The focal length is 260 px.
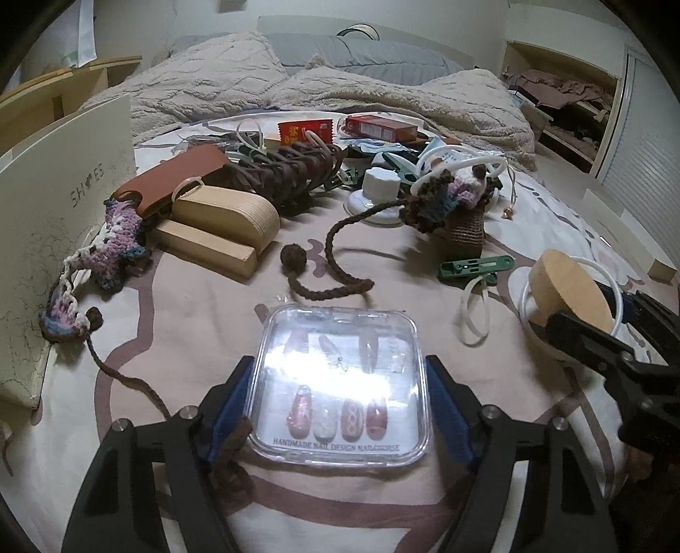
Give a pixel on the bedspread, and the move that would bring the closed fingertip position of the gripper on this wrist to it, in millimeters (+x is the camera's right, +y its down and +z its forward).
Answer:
[191,306], offset (-83, -26, 3)

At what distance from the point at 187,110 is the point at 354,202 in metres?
0.51

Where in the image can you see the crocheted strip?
(111, 238)

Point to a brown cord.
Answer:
(230,443)

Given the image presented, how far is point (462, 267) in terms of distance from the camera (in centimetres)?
15.3

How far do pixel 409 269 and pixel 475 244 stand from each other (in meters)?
0.05

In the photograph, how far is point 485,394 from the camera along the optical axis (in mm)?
107

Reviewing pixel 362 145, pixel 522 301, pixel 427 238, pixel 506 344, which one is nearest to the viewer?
pixel 506 344

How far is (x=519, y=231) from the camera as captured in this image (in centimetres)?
22.3

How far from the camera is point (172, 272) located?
0.15 metres

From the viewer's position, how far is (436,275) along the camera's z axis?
0.534 ft

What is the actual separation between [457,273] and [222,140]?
273mm

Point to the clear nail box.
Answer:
(342,387)

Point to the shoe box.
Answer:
(55, 204)

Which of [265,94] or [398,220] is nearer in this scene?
[398,220]

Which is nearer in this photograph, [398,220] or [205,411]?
[205,411]

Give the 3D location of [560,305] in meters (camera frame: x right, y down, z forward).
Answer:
(0.113, 0.007, 0.096)

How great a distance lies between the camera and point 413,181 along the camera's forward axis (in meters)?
0.21

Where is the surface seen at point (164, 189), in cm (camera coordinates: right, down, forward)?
(-12.6, -7.5, 15.0)

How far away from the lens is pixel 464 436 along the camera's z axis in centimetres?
6.5

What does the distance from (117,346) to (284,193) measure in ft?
0.49

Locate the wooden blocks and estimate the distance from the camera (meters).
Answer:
(221, 230), 0.153 meters

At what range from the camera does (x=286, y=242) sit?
0.18 metres
